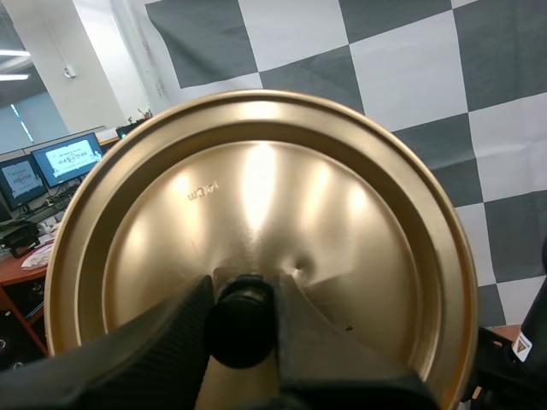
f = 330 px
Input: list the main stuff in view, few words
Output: gold metal lid, black knob, gripper fingers, checkered surface, monitors, desk
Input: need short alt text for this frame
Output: Wrist view of gripper at a gold pot lid
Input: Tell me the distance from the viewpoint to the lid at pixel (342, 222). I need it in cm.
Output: Roughly 14.4 centimeters.
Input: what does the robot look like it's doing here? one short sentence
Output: The gripper seems to be grasping or handling a round gold metal lid by its black knob.
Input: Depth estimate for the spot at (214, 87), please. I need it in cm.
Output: Roughly 59.7 centimeters.
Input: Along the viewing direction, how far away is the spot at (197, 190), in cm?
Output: Roughly 14.9 centimeters.
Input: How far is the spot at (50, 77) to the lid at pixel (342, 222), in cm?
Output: Roughly 464.5 centimeters.
